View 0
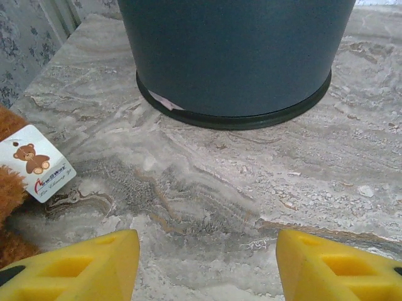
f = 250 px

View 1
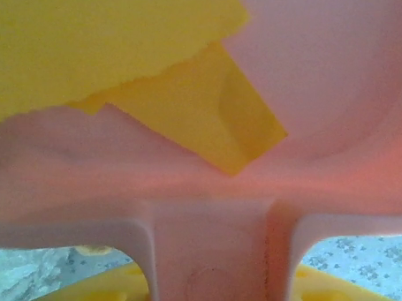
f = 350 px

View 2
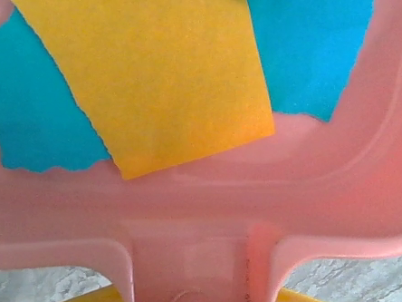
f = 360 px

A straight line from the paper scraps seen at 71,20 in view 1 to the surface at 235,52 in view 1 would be 4 cm long.
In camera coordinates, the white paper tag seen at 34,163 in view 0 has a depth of 17 cm.
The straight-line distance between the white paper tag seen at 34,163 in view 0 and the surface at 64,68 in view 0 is 21 cm.
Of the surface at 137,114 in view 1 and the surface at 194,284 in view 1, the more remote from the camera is the surface at 137,114 in view 1.
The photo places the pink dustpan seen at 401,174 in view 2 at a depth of 8 cm.
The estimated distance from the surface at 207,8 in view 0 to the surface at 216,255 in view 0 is 16 cm.
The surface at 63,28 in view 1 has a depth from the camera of 8 cm.
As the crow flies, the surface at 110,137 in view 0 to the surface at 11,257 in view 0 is 12 cm.
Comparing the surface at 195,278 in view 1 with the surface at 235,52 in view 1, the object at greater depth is the surface at 235,52 in view 1.
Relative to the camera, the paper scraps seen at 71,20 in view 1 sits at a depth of 8 cm.
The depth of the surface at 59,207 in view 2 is 8 cm.
